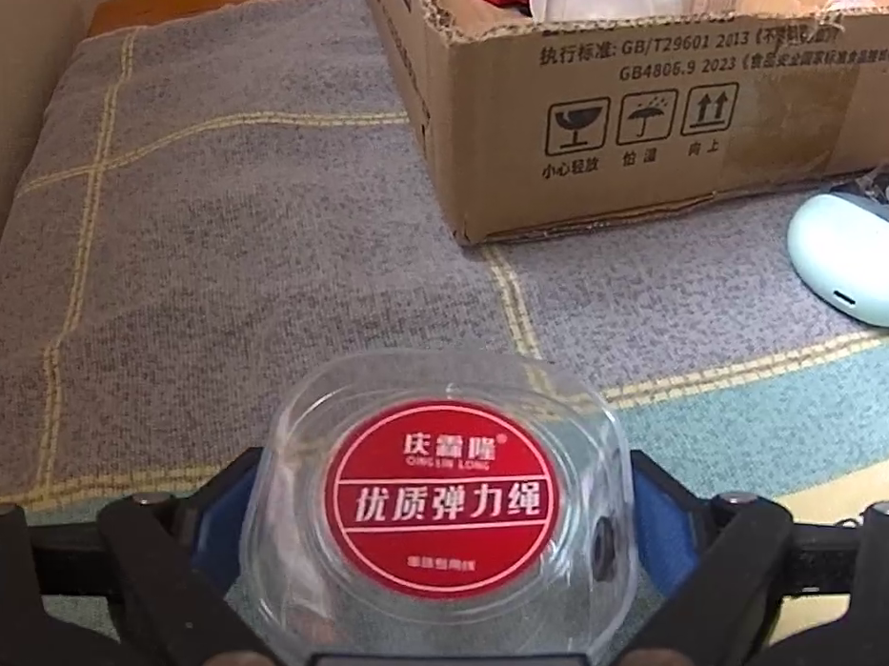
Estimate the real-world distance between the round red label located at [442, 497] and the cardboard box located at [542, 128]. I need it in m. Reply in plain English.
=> The distance from the round red label located at [442, 497] to the cardboard box located at [542, 128] is 0.120m.
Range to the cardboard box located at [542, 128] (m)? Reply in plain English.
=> Seen from the camera, the cardboard box located at [542, 128] lies at a depth of 0.203m.
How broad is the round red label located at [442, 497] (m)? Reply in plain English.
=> The width across the round red label located at [442, 497] works out to 0.042m.
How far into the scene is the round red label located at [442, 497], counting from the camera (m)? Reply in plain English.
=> The round red label located at [442, 497] sits 0.123m from the camera.
